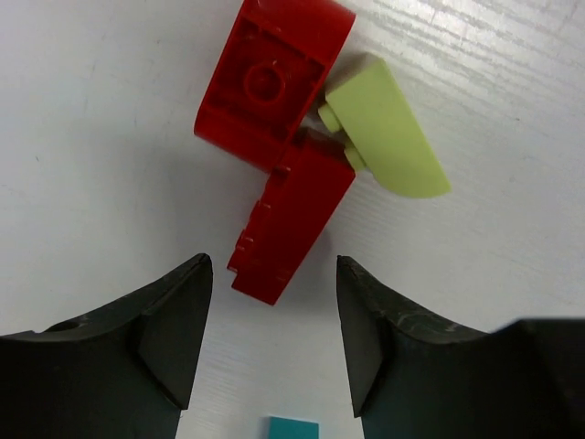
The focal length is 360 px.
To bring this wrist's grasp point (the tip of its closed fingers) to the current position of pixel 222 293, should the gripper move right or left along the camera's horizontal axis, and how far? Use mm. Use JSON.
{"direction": "left", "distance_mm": 27}

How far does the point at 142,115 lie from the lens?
0.471 ft

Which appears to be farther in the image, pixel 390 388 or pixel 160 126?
pixel 160 126

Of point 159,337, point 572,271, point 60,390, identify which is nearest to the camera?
point 60,390

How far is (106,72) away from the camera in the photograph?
13.7cm

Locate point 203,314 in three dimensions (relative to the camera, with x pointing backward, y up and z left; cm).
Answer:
(-13.4, -3.4, 3.1)

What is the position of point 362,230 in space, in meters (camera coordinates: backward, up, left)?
(-0.160, -0.003, -0.034)

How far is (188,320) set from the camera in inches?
4.54

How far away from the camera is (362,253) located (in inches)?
6.52

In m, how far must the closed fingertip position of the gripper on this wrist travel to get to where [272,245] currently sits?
0.019

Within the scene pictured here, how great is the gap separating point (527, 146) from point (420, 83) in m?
0.050

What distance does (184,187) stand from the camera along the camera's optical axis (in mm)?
157

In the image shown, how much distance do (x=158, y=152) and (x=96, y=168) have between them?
3.1cm

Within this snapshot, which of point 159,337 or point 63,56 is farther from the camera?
point 63,56

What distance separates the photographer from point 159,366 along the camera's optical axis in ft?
0.293

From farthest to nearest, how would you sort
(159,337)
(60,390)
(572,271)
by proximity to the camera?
(572,271), (159,337), (60,390)

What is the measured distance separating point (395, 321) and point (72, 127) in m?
0.146

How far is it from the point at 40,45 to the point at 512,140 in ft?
0.600

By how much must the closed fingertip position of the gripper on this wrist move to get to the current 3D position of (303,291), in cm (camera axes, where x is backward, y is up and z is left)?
(-3.0, -1.7, -1.4)

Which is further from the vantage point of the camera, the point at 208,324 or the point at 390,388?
the point at 208,324

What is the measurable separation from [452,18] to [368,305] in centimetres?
10.0

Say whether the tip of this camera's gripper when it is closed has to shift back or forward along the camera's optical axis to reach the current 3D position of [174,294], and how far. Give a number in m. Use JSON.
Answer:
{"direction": "back", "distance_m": 0.049}

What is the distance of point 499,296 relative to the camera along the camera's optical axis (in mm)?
170

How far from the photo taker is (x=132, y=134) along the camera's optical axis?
0.148m

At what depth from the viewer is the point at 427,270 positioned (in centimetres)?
16.7

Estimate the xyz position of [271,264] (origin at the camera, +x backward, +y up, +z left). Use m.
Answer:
(-0.136, -0.016, 0.005)

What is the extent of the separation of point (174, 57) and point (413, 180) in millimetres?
97
